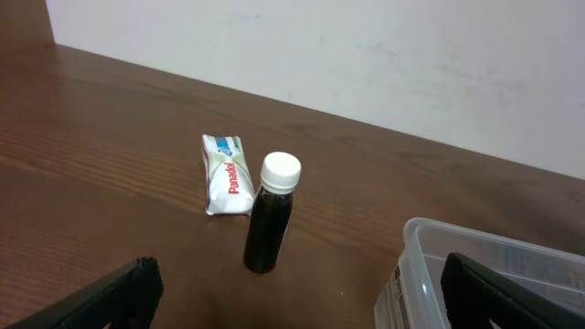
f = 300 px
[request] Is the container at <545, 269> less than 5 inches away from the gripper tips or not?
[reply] no
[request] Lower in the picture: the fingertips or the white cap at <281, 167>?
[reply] the fingertips
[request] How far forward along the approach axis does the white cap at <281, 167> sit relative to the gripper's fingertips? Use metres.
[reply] roughly 0.128 metres
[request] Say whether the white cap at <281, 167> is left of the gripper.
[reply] yes
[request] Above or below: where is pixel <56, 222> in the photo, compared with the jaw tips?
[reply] above
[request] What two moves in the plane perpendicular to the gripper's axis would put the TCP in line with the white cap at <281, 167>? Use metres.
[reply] 0.010 metres left, then 0.027 metres down
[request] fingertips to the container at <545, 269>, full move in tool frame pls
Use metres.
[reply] 0.204 metres right, then 0.109 metres down, then 0.107 metres forward
